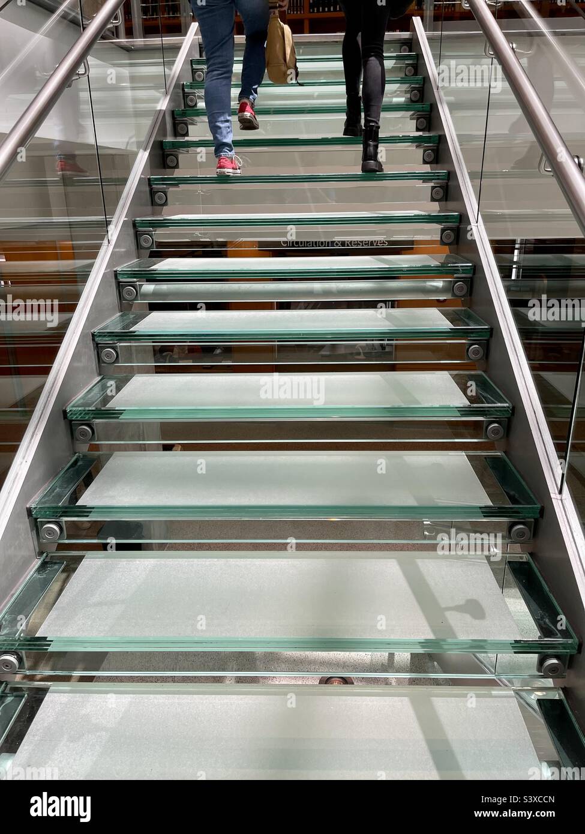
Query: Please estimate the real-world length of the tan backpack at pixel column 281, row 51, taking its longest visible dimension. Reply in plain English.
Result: Measured end to end, the tan backpack at pixel column 281, row 51 is approximately 0.4 metres.
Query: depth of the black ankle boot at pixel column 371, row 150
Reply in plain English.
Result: The black ankle boot at pixel column 371, row 150 appears at a camera distance of 4.0 metres.
